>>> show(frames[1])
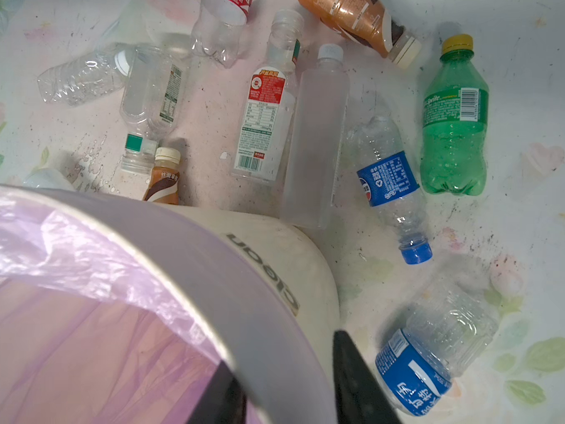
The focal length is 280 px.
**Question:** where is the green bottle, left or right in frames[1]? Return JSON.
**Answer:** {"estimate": "right"}

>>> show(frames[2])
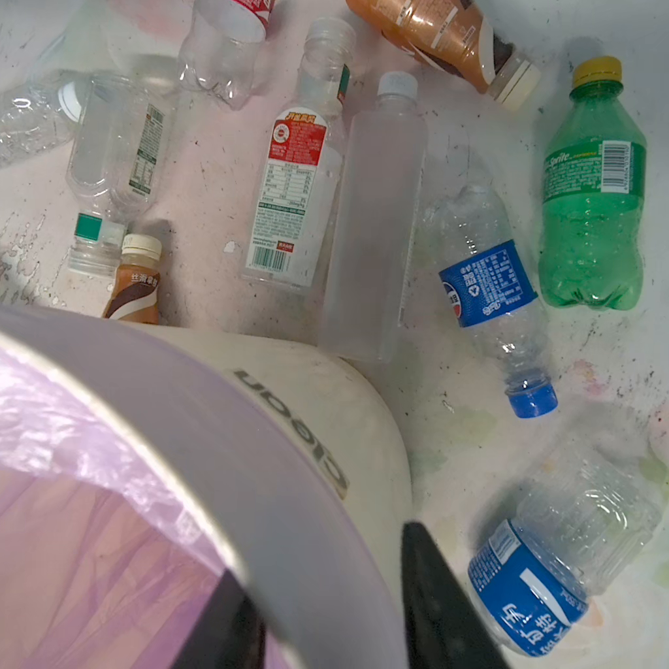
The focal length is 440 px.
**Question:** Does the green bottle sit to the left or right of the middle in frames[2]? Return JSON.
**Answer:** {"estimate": "right"}

